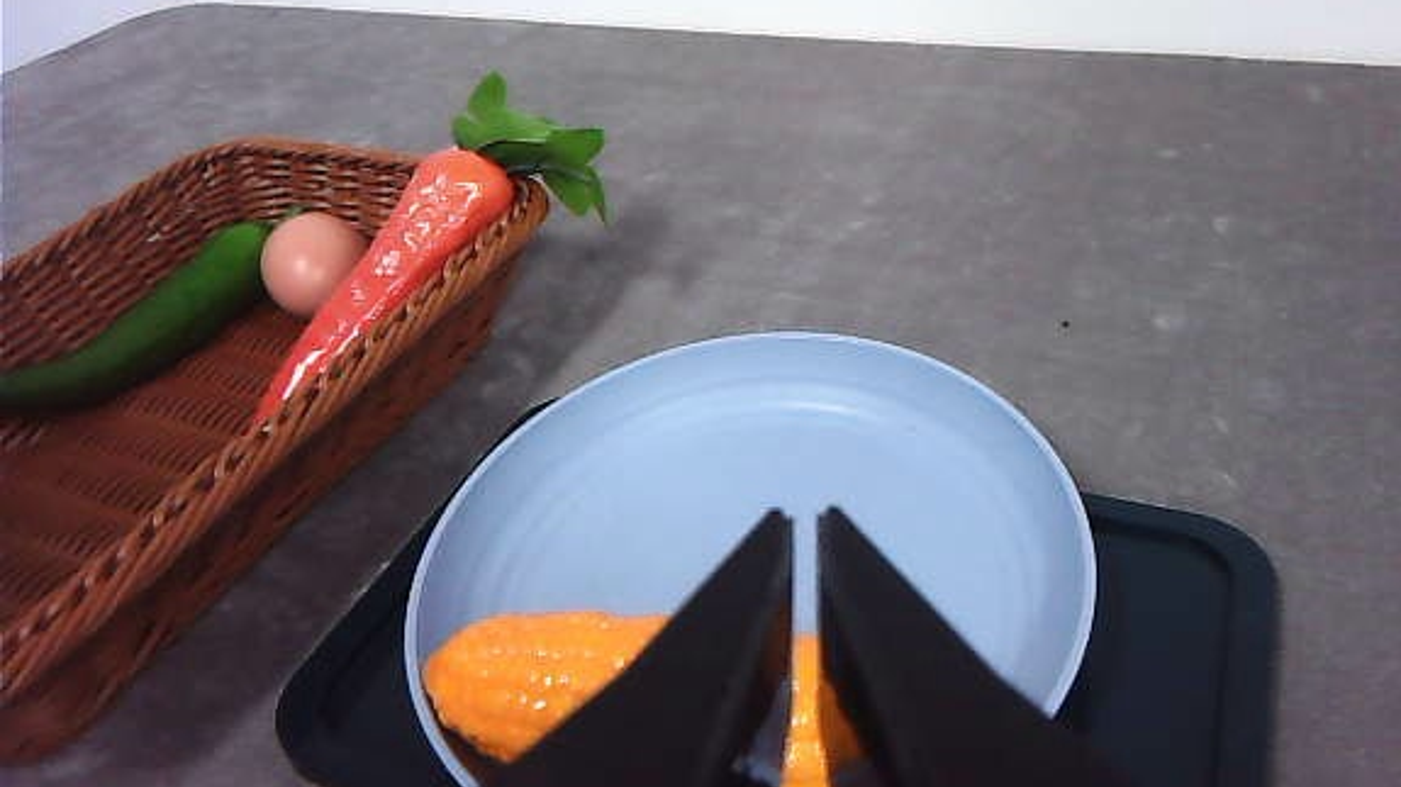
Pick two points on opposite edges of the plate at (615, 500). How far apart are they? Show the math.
Physical size: about 19.8 cm
Edge pixels: (410, 589), (1078, 499)
Size in the image = sqrt((1078 - 410)^2 + (589 - 499)^2) = 674 px
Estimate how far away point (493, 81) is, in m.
0.459
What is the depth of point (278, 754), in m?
0.314
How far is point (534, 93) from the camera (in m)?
0.700
